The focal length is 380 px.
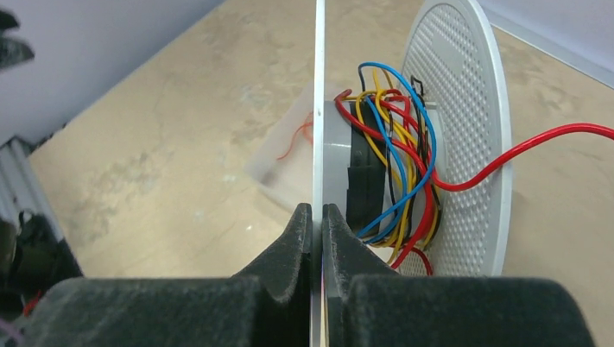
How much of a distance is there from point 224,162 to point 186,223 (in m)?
0.105

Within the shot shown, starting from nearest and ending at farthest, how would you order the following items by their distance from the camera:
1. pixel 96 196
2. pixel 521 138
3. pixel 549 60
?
pixel 521 138, pixel 549 60, pixel 96 196

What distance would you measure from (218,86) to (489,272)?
0.586m

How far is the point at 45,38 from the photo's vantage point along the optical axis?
63.1 centimetres

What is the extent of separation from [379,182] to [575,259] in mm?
359

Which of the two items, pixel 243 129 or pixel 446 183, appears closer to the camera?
pixel 446 183

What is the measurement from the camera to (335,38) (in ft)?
2.058

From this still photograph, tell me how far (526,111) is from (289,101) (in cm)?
34.0

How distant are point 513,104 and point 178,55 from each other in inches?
22.57

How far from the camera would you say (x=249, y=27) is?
27.14 inches

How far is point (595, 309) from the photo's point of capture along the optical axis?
381 mm

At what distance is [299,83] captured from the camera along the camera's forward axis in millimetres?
605

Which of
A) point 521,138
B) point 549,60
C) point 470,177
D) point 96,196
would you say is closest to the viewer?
point 470,177

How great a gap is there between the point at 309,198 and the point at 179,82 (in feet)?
1.121

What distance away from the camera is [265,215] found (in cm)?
52.1

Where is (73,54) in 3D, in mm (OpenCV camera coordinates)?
(-414, -211, 674)

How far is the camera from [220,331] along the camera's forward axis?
0.103 feet

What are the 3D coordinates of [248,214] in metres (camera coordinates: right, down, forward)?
(-0.081, 0.057, 0.528)

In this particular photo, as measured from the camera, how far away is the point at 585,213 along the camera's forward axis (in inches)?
16.61

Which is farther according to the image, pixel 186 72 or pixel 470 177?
pixel 186 72

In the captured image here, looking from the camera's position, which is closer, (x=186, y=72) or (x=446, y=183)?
(x=446, y=183)

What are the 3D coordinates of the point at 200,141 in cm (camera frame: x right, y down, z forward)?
(-16.9, -5.2, 60.4)

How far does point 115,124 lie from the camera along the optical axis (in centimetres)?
66.5
